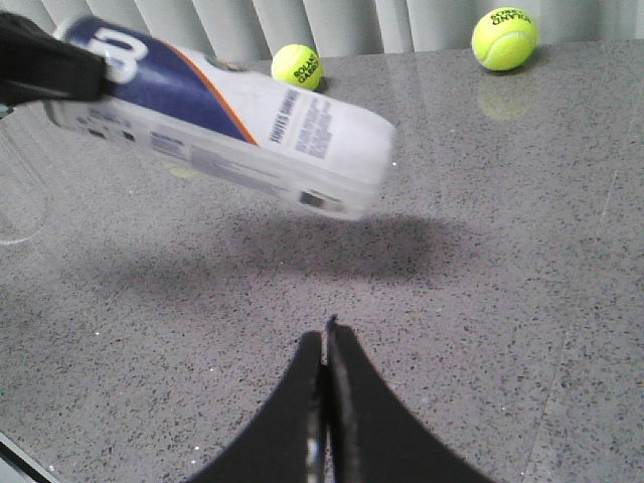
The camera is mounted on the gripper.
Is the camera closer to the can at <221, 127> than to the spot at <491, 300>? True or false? true
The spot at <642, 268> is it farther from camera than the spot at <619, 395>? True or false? true
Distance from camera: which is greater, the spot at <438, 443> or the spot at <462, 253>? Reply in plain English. For the spot at <438, 443> versus the spot at <462, 253>, the deeper object is the spot at <462, 253>.
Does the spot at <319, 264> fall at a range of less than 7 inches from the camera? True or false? false
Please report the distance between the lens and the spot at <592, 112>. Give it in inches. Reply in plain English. The camera sees the spot at <592, 112> at a depth of 18.5 inches.
